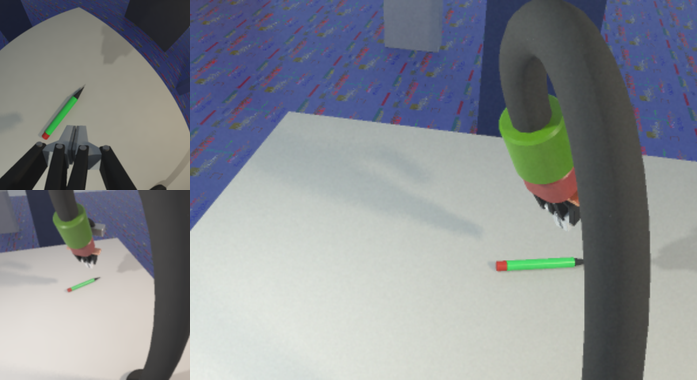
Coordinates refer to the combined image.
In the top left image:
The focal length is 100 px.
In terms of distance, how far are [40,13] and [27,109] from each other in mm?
1853

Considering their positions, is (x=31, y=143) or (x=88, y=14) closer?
(x=31, y=143)

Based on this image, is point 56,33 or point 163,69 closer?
point 56,33

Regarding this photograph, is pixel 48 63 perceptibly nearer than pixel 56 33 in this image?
Yes

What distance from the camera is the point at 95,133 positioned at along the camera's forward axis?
21.3 cm

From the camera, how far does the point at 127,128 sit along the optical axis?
22.3cm

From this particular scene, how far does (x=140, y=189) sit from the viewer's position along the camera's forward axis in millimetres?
181

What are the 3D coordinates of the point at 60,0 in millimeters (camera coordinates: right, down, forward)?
(-621, -1867, 1303)

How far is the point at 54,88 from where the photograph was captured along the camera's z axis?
0.750 ft

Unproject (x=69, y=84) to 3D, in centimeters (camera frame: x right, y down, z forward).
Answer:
(-6.1, -2.6, 23.5)

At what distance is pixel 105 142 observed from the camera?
0.210 m

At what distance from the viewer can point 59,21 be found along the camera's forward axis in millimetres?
293

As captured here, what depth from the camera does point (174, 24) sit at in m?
0.757

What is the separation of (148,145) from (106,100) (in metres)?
0.165

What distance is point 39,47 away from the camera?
0.255 metres

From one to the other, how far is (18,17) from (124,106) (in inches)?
57.89

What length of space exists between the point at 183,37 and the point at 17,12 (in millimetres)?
3178
